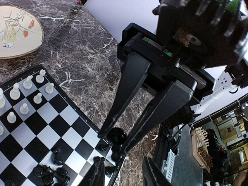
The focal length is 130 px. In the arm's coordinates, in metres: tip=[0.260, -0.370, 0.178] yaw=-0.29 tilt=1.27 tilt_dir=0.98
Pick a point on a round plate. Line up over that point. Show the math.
Round plate: at (15, 31)
Going straight down, the gripper lands at: (64, 172)
Gap right in the picture: about -0.216 m
Gap up in the picture: about 0.248 m
Picture right, in the arm's axes = (cos(yaw), sin(yaw)) = (cos(-0.29), sin(-0.29)) = (0.958, -0.286)
Picture up, in the arm's axes = (-sin(yaw), cos(yaw)) = (0.286, 0.958)
Move = gap right * picture right + gap up * picture up = -0.216 * (0.958, -0.286) + 0.248 * (0.286, 0.958) = (-0.136, 0.299) m
Goal = tip + move = (0.260, -0.370) + (-0.136, 0.299) = (0.124, -0.071) m
Length of the move = sqrt((-0.136)^2 + 0.299^2) = 0.328 m
Lined up to begin with (within 0.02 m)? 0.328 >= 0.02, so no
